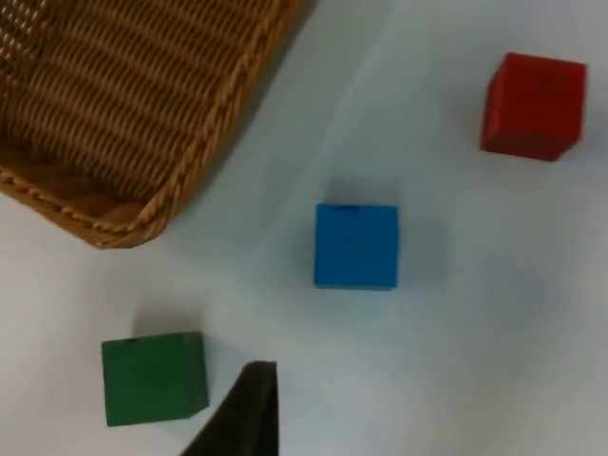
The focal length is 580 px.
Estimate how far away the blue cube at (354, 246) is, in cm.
34.2
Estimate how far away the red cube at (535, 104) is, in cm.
36.5
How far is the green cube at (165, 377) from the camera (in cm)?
36.0
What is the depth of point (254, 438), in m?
0.086
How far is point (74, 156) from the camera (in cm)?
40.3
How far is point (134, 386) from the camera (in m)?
0.339
